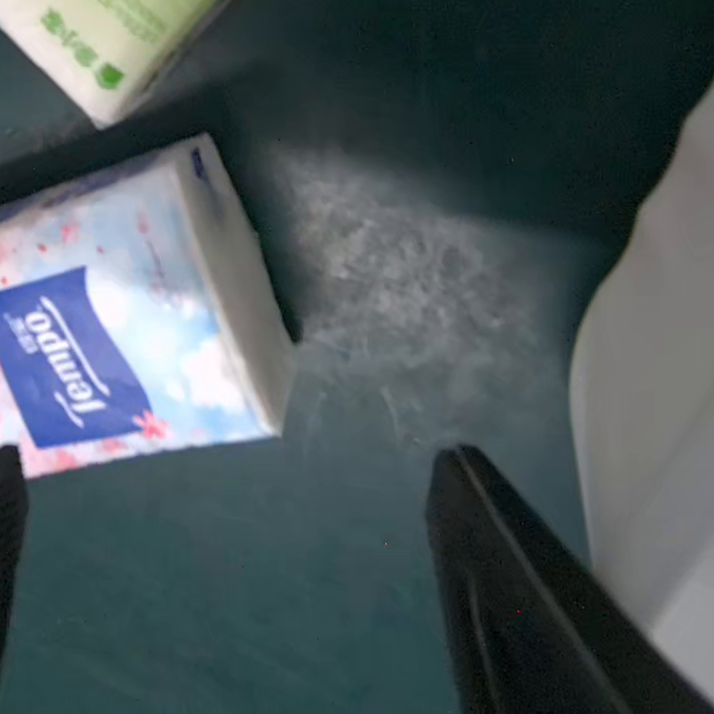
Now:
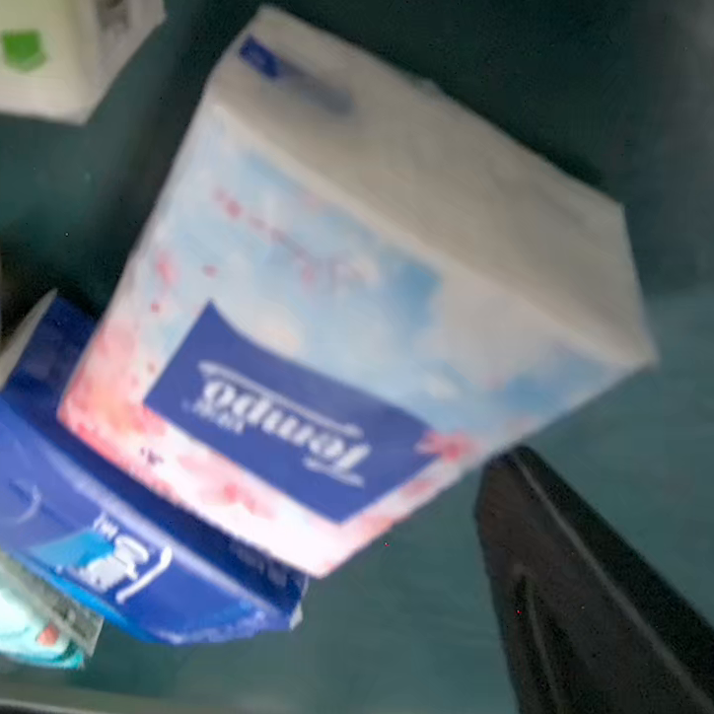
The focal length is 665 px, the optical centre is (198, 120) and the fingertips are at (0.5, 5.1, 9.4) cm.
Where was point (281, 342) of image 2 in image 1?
[108, 315]
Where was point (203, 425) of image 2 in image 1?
[5, 335]
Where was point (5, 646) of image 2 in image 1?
out of view
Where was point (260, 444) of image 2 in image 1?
[35, 368]
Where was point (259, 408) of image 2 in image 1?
[57, 345]
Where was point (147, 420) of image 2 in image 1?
out of view
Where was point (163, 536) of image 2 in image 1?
out of view
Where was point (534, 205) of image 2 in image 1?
[268, 330]
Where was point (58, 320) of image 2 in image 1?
out of view
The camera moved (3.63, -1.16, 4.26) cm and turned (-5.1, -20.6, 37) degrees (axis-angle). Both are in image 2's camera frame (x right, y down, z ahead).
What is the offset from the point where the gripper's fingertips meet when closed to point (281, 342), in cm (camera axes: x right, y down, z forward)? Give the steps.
Same point in image 1: (108, 315)
Lens distortion: small
Corrected for the turn = (108, 315) rotated by (5.1, 20.6, -37) degrees = (455, 202)
Disparity in x = 455 − 281 = 174 px
Pixels from centre = 455 − 198 = 257 px
Depth = (focal length × move right − pixels from centre × move ahead) ÷ disparity = (665 × 3.63 − 257 × 4.26) ÷ 174 = (2413.95 − 1094.82) ÷ 174 = 1319.13 ÷ 174 = 7.6 cm
Right of the camera = (x − centre x) × depth ÷ focal length = (281 − 198) × 7.6 ÷ 665 = 0.9 cm
Down from the camera = (y − centre y) × depth ÷ focal length = (342 − 120) × 7.6 ÷ 665 = 2.5 cm
From the fingertips = (right, down, depth) − fingertips = (0.9, 2.5, 7.6) − (0.5, 5.1, 9.4) = (0.4, -2.6, -1.8) cm
Is that point where the fingertips would close? no
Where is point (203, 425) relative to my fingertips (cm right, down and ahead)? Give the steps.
Same point in image 1: (5, 335)
Lens distortion: small
Corrected for the turn = (5, 335) rotated by (5.1, 20.6, -37) degrees = (379, 270)
Disparity in x = 379 − 203 = 176 px
Pixels from centre = 379 − 198 = 181 px
Depth = (focal length × move right − pixels from centre × move ahead) ÷ disparity = (665 × 3.63 − 181 × 4.26) ÷ 176 = (2413.95 − 771.06) ÷ 176 = 1642.89 ÷ 176 = 9.3 cm
Right of the camera ≈ 0.1 cm
Down from the camera ≈ 4.0 cm
From the fingertips = (right, down, depth) − fingertips = (0.1, 4.0, 9.3) − (0.5, 5.1, 9.4) = (-0.4, -1.1, -0.1) cm
Is that point where the fingertips would close? maybe
